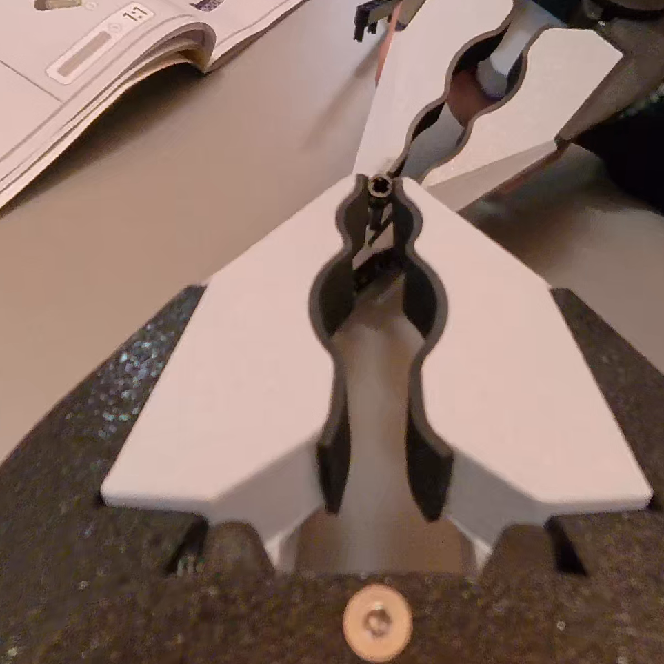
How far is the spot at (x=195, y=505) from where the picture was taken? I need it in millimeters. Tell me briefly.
69 mm from the camera.
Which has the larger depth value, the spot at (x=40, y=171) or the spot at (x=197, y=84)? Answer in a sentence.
The spot at (x=197, y=84) is farther.
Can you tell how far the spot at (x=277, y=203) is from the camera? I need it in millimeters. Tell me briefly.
220 mm from the camera.
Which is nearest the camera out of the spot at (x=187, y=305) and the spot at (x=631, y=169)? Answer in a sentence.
The spot at (x=187, y=305) is the nearer one.
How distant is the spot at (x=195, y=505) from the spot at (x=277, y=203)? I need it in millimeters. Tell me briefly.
About 168 mm, straight-line.
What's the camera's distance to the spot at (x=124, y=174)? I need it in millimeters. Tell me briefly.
About 205 mm from the camera.
